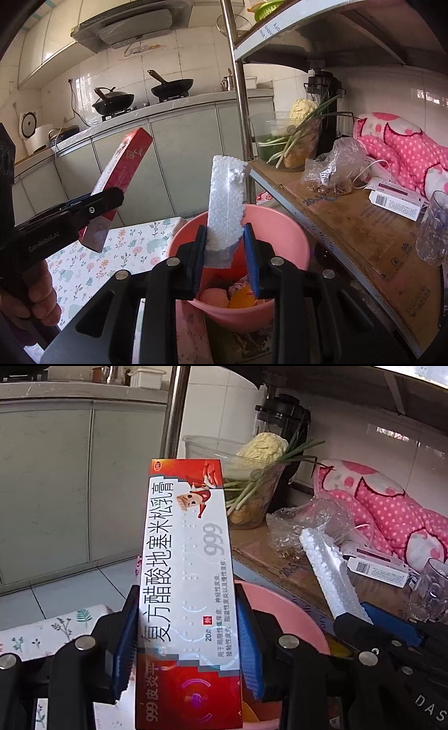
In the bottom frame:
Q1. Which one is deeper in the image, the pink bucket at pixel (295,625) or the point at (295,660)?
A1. pink bucket at pixel (295,625)

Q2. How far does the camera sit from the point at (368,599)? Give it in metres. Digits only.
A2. 0.402

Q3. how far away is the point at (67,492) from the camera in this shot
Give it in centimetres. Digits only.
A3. 82.7

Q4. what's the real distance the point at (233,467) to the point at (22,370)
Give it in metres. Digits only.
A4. 0.919

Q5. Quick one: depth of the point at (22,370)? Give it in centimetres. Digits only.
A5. 62.8

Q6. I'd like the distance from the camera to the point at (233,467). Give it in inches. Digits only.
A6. 18.4

